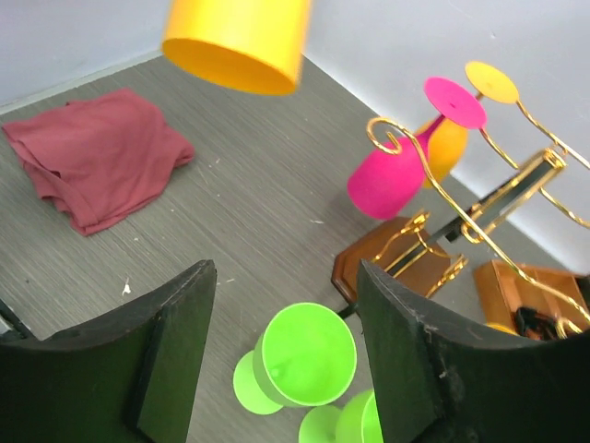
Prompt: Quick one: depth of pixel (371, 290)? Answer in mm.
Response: about 124 millimeters

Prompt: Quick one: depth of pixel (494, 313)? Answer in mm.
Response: about 568 millimeters

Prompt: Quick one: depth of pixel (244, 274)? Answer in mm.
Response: about 496 millimeters

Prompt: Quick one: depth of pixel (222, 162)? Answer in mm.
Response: about 582 millimeters

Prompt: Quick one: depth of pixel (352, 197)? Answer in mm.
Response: about 478 millimeters

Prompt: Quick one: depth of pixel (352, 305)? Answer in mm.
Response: about 430 millimeters

